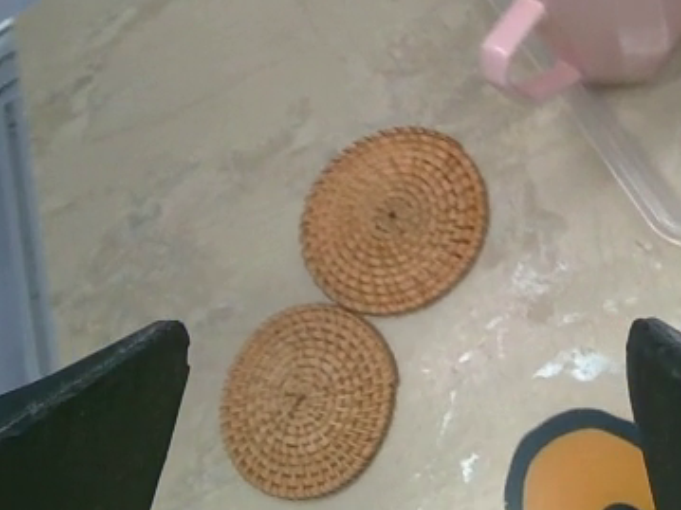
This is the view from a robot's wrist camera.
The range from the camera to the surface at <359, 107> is 0.440 m.
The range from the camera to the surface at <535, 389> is 0.344 m.
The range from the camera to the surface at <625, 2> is 0.288 m.
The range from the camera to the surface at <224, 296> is 0.440 m.
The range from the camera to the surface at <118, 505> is 0.123 m.
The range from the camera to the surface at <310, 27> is 0.478 m.
